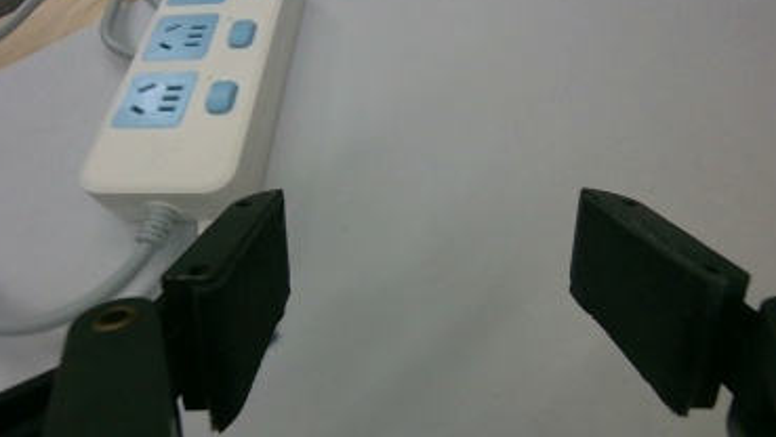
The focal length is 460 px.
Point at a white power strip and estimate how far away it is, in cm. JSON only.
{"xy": [184, 141], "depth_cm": 19.7}
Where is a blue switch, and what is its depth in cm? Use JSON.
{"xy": [223, 89], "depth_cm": 20.9}
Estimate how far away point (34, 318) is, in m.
0.173
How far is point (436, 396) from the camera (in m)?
0.163
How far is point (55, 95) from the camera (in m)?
0.262
